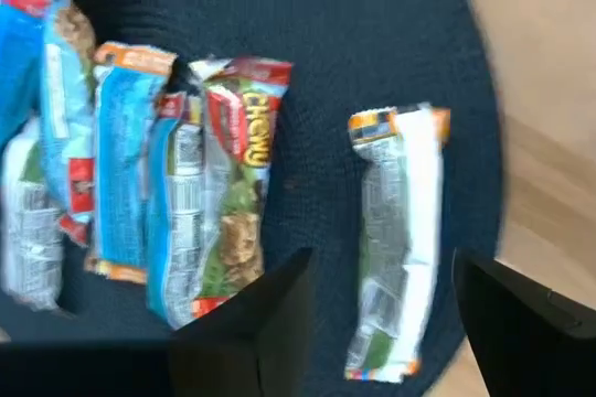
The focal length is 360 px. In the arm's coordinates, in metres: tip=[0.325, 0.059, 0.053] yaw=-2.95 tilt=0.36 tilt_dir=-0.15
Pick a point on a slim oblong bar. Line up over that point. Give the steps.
Slim oblong bar: at (394, 243)
Spot straight below the gripper: (411, 221)
Offset right in the picture ≈ -0.006 m
Offset up in the picture ≈ -0.011 m
Picture right, in the arm's axes = (cos(yaw), sin(yaw)) = (cos(-2.95), sin(-2.95)) = (-0.982, -0.190)
Picture up, in the arm's axes = (-sin(yaw), cos(yaw)) = (0.190, -0.982)
Move = offset right * picture right + offset up * picture up = -0.006 * (-0.982, -0.190) + (-0.011) * (0.190, -0.982) = (0.004, 0.012) m
Goal = tip + move = (0.325, 0.059) + (0.004, 0.012) = (0.329, 0.071) m
Distance to move = sqrt(0.004^2 + 0.012^2) = 0.013 m
Lined up already (within 0.02 m)? 0.013 < 0.02, so yes
